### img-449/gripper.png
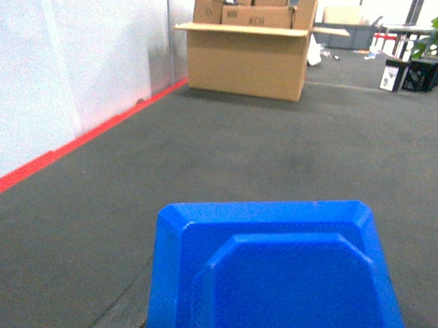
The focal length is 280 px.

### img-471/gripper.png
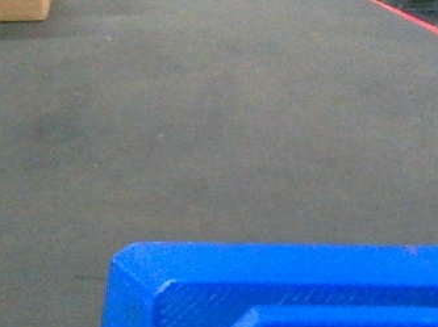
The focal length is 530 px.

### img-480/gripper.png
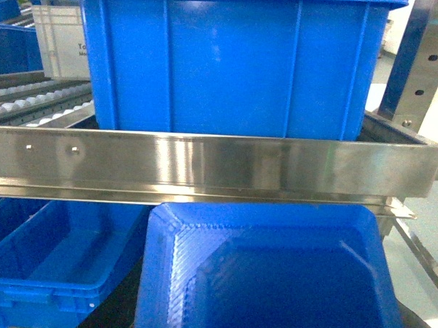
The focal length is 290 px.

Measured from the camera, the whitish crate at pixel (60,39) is 92.9 cm away.
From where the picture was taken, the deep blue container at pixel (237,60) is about 31.5 cm away.
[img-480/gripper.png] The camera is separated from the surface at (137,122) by 35.0 cm.
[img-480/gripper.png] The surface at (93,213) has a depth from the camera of 101.1 cm.
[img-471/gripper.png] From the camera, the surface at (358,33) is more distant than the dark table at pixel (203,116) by 35.8 cm.
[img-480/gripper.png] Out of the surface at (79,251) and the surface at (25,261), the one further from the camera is the surface at (79,251).
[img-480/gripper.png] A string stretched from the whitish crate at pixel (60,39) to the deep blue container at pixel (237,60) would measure 85.4 cm.
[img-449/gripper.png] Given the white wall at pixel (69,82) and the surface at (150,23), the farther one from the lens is the surface at (150,23).
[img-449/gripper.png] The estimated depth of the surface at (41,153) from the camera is 64.1 cm.
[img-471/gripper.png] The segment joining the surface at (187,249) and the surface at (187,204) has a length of 42.1 cm.
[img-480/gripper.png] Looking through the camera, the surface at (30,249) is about 83.4 cm away.
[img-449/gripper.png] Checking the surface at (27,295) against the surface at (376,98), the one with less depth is the surface at (27,295).
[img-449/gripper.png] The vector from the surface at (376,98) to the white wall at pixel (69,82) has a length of 113.6 cm.
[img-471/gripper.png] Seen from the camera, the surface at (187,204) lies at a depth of 50.3 cm.
